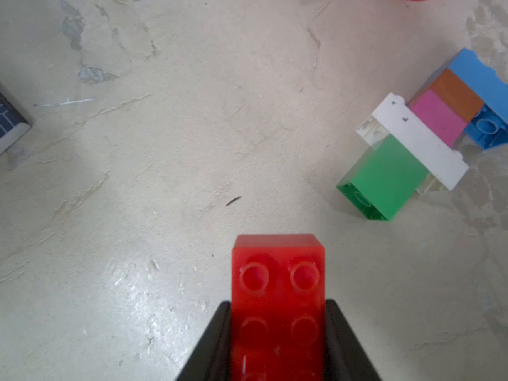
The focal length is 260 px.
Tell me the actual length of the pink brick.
It's 33 mm long.
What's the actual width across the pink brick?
Just about 18 mm.
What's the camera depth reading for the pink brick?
It's 162 mm away.
